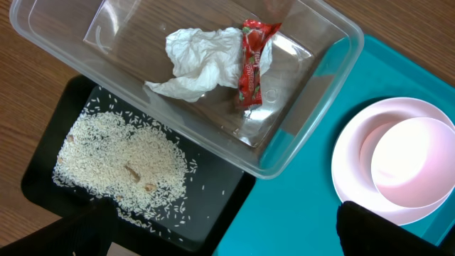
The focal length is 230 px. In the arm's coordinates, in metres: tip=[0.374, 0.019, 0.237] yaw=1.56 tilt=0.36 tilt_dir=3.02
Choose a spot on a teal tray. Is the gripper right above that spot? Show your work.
Teal tray: pixel (283, 224)
Going straight down, the gripper lands at: (221, 145)
Offset right in the image ≈ 0.095 m
Offset up in the image ≈ -0.138 m
Image right, in the arm's axes = (cos(yaw), sin(yaw)) = (cos(1.56), sin(1.56)) = (0.011, 1.000)
Image up, in the arm's axes = (-sin(yaw), cos(yaw)) = (-1.000, 0.011)
Move = offset right · image right + offset up · image up = 0.095 · (0.011, 1.000) + (-0.138) · (-1.000, 0.011) = (0.139, 0.093) m
New position = tip + move = (0.374, 0.019) + (0.139, 0.093) = (0.513, 0.112) m
Length of the move = √(0.139² + 0.093²) = 0.167 m
Lined up (within 0.02 m)? 0.167 ≥ 0.02, so no
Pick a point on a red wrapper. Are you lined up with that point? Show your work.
Red wrapper: pixel (258, 30)
Going straight down, the gripper lands at: (221, 145)
Offset right in the image ≈ 0.047 m
Offset up in the image ≈ 0.140 m
Image right, in the arm's axes = (cos(yaw), sin(yaw)) = (cos(1.56), sin(1.56)) = (0.011, 1.000)
Image up, in the arm's axes = (-sin(yaw), cos(yaw)) = (-1.000, 0.011)
Move = offset right · image right + offset up · image up = 0.047 · (0.011, 1.000) + 0.140 · (-1.000, 0.011) = (-0.139, 0.049) m
New position = tip + move = (0.374, 0.019) + (-0.139, 0.049) = (0.235, 0.068) m
Length of the move = √((-0.139)² + 0.049²) = 0.147 m
Lined up (within 0.02 m)? 0.147 ≥ 0.02, so no
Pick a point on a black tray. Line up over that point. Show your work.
Black tray: pixel (218, 175)
Going straight down, the gripper lands at: (221, 145)
Offset right in the image ≈ -0.003 m
Offset up in the image ≈ -0.060 m
Image right, in the arm's axes = (cos(yaw), sin(yaw)) = (cos(1.56), sin(1.56)) = (0.011, 1.000)
Image up, in the arm's axes = (-sin(yaw), cos(yaw)) = (-1.000, 0.011)
Move = offset right · image right + offset up · image up = -0.003 · (0.011, 1.000) + (-0.060) · (-1.000, 0.011) = (0.060, -0.004) m
New position = tip + move = (0.374, 0.019) + (0.060, -0.004) = (0.434, 0.015) m
Length of the move = √(0.060² + (-0.004)²) = 0.060 m
Lined up already (within 0.02 m)? 0.060 ≥ 0.02, so no
